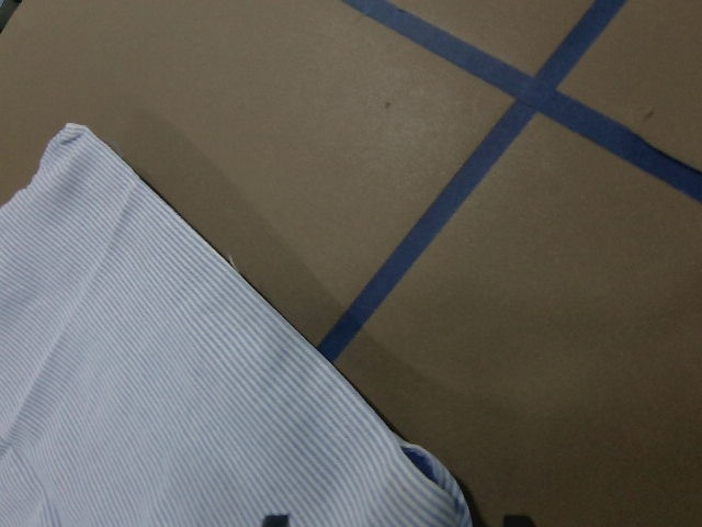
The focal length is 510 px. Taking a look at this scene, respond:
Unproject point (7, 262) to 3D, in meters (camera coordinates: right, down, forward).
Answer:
(-0.221, 0.001, 0.323)

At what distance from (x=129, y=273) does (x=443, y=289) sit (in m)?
0.167

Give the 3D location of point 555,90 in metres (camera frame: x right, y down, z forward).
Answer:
(0.076, -0.064, 0.189)

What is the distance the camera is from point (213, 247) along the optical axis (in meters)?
0.249

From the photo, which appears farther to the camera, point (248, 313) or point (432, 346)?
point (248, 313)

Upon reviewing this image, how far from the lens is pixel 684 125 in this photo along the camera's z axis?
0.547 ft

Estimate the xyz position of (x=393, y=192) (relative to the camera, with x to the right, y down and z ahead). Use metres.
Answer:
(0.017, -0.029, 0.211)

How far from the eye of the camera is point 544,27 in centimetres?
19.6

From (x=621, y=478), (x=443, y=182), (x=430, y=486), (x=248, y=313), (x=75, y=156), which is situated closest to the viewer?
(x=621, y=478)

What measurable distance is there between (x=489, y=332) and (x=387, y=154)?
0.086 m

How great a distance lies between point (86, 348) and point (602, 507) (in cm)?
25.0

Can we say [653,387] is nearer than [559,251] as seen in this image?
Yes

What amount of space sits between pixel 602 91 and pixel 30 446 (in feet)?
1.068

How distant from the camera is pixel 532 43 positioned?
7.76 inches

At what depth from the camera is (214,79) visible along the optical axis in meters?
0.275

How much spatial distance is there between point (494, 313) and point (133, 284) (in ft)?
0.597

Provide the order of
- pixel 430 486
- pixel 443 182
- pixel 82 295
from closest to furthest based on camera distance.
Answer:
pixel 430 486
pixel 443 182
pixel 82 295

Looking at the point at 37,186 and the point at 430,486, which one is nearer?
the point at 430,486

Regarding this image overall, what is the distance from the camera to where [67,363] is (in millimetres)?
276

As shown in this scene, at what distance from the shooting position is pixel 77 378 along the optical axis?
270 mm

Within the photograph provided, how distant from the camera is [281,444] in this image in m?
0.207

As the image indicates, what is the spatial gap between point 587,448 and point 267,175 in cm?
17.4

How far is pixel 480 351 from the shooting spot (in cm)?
18.1
